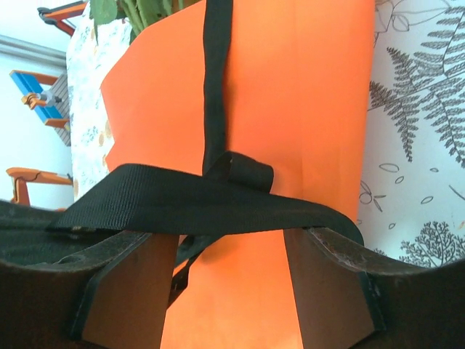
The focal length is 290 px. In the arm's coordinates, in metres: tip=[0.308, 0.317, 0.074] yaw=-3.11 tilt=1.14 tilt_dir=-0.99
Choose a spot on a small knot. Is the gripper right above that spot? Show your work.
Small knot: at (247, 171)
Spot straight below the gripper: (230, 210)
Error right in the picture: about 0.007 m
Error up in the picture: about 0.020 m
Picture right, in the arm's axes = (cos(yaw), sin(yaw)) = (cos(-3.11), sin(-3.11)) = (-1.000, -0.032)
Picture up, in the arm's axes = (-sin(yaw), cos(yaw)) = (0.032, -1.000)
Move = error right * picture right + error up * picture up = 0.007 * (-1.000, -0.032) + 0.020 * (0.032, -1.000) = (-0.006, -0.020) m
New position = tip + move = (0.308, 0.317) + (-0.006, -0.020) = (0.302, 0.297) m
Distance to move = sqrt((-0.006)^2 + (-0.020)^2) = 0.021 m
Lined up (within 0.02 m)? 0.021 >= 0.02, so no
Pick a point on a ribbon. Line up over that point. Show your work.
Ribbon: at (204, 203)
Spot straight below the gripper: (230, 210)
Error right in the picture: about 0.021 m (as if seen from straight overhead; perspective puts the point's pixel left of the landing spot)
Error up in the picture: about 0.006 m
Picture right, in the arm's axes = (cos(yaw), sin(yaw)) = (cos(-3.11), sin(-3.11)) = (-1.000, -0.032)
Picture up, in the arm's axes = (-sin(yaw), cos(yaw)) = (0.032, -1.000)
Move = error right * picture right + error up * picture up = 0.021 * (-1.000, -0.032) + 0.006 * (0.032, -1.000) = (-0.021, -0.007) m
New position = tip + move = (0.308, 0.317) + (-0.021, -0.007) = (0.287, 0.310) m
Distance to move = sqrt((-0.021)^2 + (-0.007)^2) = 0.022 m
Lined up before the move (within 0.02 m)? 0.022 >= 0.02, so no
